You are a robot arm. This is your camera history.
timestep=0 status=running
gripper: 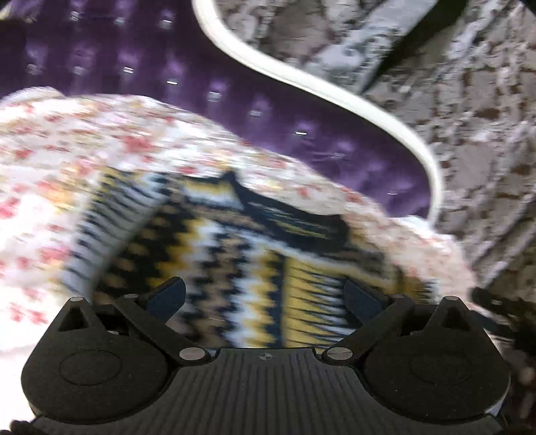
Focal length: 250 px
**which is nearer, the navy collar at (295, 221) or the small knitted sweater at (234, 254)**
small knitted sweater

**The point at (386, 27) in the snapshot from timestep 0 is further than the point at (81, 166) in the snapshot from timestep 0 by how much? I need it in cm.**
14.2

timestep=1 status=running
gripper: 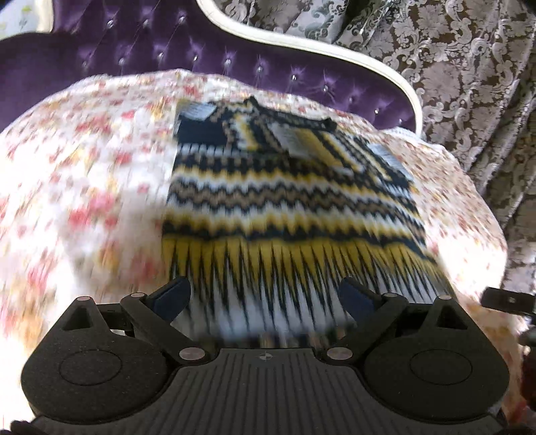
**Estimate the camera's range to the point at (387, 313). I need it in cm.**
7.8

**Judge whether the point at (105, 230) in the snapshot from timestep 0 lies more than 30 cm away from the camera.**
nope

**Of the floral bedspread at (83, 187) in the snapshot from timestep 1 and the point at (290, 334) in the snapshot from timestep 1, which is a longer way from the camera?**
floral bedspread at (83, 187) in the snapshot from timestep 1

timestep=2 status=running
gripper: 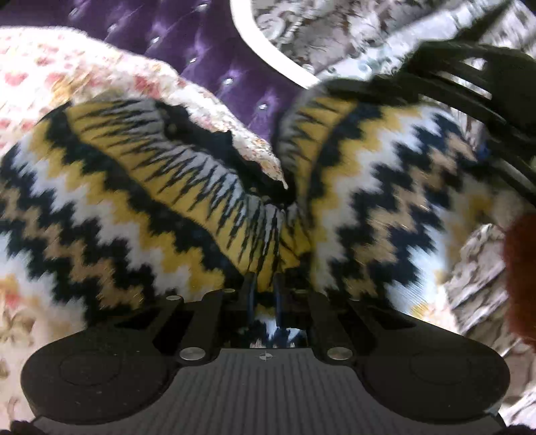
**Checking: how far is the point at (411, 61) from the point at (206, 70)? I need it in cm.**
44.0

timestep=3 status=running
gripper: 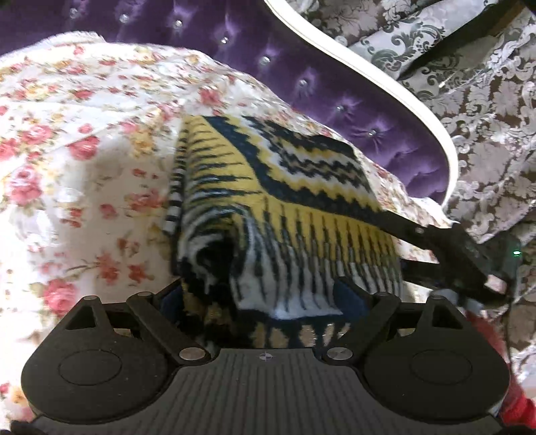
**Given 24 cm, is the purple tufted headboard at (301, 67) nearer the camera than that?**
nope

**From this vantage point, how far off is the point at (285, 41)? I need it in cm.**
38.7

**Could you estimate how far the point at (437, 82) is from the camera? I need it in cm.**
37.2

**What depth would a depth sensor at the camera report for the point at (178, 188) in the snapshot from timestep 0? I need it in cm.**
24.1

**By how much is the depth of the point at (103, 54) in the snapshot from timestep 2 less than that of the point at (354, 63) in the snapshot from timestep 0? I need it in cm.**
15.2

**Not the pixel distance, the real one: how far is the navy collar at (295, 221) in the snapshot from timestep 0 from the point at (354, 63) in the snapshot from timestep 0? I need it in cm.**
35.3

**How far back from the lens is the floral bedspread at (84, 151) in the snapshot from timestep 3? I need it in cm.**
12.8

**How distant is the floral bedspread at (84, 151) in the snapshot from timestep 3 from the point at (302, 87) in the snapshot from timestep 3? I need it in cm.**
43.2

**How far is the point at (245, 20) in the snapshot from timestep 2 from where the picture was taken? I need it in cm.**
38.9

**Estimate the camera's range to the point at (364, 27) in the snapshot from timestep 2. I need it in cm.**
36.7

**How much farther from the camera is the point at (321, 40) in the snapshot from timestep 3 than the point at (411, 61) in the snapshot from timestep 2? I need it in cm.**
31.2

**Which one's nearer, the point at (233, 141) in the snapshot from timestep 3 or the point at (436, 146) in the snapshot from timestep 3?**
point at (233, 141) in the snapshot from timestep 3

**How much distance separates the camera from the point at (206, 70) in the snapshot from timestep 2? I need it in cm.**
41.2

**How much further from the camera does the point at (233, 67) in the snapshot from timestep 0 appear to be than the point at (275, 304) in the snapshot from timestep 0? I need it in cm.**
20.8

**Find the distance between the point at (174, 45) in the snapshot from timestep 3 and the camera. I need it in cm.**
35.1

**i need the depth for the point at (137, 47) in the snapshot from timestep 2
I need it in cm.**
35.2

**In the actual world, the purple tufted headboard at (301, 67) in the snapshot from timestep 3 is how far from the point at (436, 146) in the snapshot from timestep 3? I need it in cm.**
39.2

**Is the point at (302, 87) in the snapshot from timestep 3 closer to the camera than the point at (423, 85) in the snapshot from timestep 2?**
nope

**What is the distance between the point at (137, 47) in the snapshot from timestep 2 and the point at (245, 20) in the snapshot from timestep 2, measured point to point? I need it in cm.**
22.7

